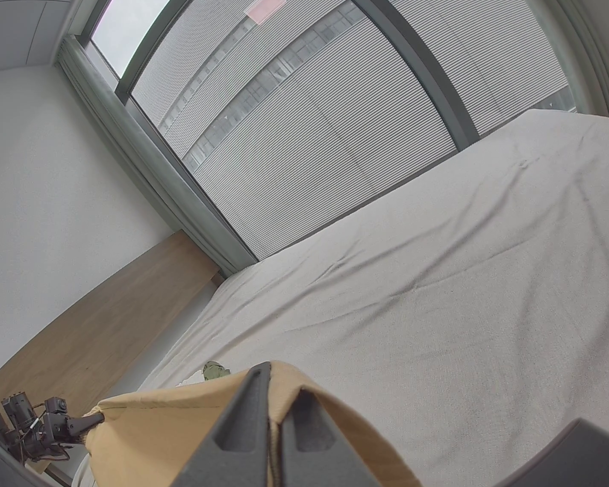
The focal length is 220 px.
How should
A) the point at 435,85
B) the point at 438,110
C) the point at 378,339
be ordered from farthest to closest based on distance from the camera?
the point at 438,110
the point at 435,85
the point at 378,339

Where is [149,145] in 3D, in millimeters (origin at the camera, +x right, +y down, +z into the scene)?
(-934, -618, 1100)

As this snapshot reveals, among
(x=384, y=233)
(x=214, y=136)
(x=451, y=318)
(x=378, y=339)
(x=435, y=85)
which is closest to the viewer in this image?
(x=451, y=318)

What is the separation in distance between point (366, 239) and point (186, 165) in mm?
1235

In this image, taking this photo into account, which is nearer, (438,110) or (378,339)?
(378,339)

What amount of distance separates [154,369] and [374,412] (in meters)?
0.946

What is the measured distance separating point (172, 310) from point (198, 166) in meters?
0.902

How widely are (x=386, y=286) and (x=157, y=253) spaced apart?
122.8 centimetres

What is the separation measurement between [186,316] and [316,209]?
957mm

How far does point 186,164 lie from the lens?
4.245ft

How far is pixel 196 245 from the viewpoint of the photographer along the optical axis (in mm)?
1378

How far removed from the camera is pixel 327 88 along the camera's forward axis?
0.956 m

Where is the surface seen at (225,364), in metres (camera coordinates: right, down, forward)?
(-0.220, 0.346, 0.558)

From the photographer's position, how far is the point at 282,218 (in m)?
1.297

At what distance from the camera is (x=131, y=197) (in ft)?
3.867

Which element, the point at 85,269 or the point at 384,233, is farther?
the point at 85,269

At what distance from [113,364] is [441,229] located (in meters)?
1.297

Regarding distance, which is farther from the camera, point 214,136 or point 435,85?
point 214,136

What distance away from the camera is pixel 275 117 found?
1.068 meters

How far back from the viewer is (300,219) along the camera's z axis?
50.18 inches

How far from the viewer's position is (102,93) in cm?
93.0

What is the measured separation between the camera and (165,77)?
104.7 centimetres

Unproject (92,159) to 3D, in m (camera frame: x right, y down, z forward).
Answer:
(-1.367, -0.573, 1.014)
